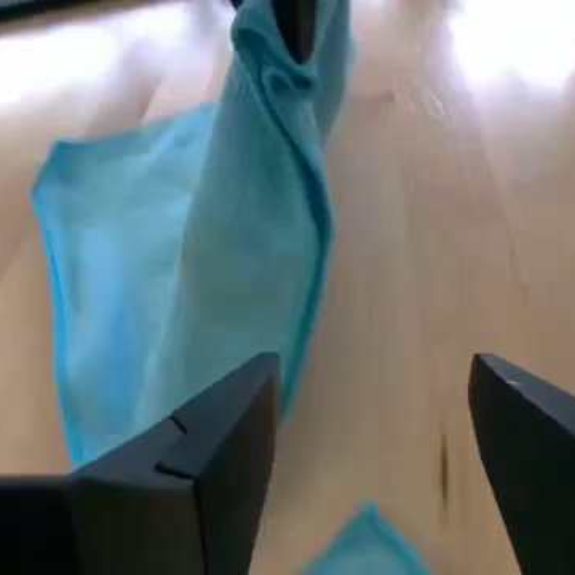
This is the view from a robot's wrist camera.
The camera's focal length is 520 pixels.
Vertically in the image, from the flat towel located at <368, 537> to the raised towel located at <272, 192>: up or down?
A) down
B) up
B)
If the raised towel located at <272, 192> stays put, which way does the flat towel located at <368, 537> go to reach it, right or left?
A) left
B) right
A)
